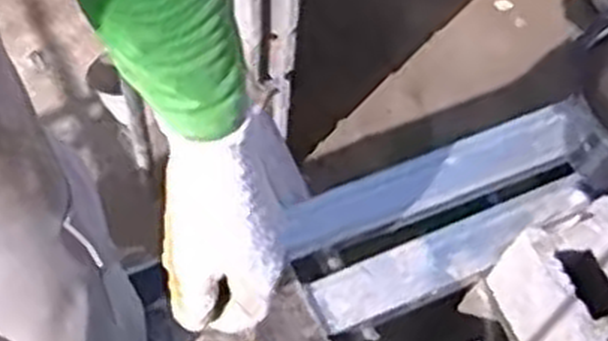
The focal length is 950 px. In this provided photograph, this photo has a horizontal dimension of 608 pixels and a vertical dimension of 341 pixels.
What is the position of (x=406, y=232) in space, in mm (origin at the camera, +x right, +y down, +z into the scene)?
(140, 86, 1333)

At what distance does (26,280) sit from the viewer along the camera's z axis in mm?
639

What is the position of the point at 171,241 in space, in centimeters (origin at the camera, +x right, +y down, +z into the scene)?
(-7.9, 4.2, 56.0)

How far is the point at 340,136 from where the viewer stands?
298.8 cm

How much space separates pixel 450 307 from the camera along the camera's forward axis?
1.532 metres

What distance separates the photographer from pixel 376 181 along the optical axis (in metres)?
1.370

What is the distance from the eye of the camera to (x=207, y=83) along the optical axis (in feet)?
1.551

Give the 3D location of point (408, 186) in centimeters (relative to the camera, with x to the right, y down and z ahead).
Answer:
(14.4, 2.3, 135.9)

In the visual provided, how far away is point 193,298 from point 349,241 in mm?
773

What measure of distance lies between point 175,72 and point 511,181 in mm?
975

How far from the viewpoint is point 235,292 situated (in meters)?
0.602

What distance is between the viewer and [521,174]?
1.380 meters

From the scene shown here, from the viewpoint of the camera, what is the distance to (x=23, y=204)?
58.2cm

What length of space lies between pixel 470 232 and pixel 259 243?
0.807 m

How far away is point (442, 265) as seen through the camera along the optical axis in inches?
51.14
